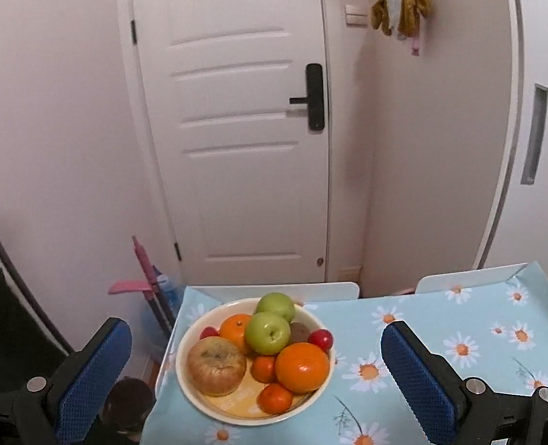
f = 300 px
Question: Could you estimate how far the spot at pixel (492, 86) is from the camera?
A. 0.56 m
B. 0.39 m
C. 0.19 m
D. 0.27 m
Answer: B. 0.39 m

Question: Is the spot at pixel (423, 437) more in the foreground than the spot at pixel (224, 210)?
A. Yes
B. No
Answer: A. Yes

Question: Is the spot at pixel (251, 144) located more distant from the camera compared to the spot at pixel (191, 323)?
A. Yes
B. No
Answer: A. Yes

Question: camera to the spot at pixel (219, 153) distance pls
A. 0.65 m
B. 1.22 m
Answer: B. 1.22 m

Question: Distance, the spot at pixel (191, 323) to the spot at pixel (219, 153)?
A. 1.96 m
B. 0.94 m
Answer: B. 0.94 m

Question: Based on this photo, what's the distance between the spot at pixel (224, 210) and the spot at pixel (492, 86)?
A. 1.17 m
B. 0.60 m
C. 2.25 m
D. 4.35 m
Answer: A. 1.17 m

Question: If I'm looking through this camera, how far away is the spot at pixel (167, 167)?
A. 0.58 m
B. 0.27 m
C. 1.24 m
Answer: C. 1.24 m

